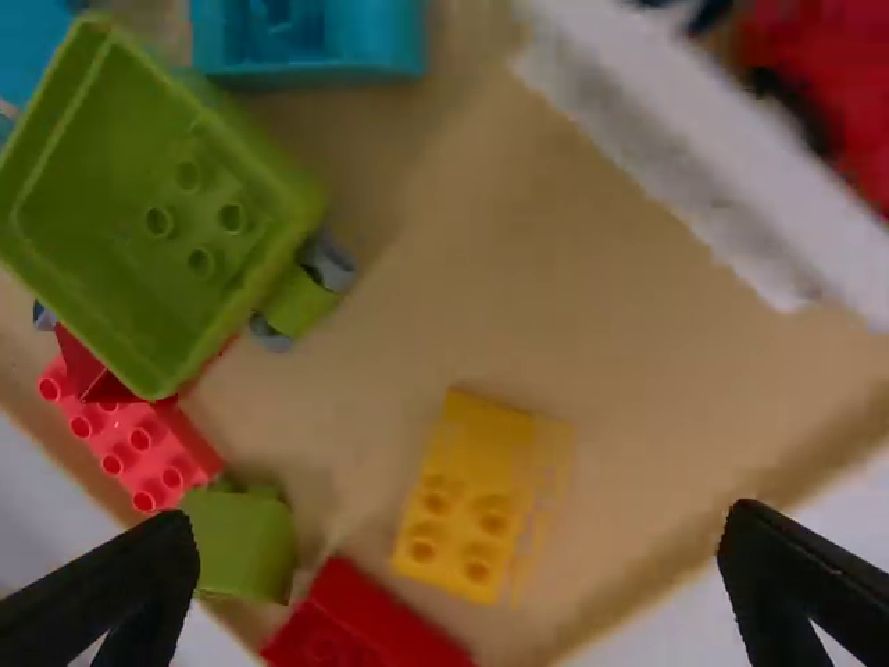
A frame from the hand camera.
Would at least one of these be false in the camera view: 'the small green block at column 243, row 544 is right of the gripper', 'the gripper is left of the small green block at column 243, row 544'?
yes
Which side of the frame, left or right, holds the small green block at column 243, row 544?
left
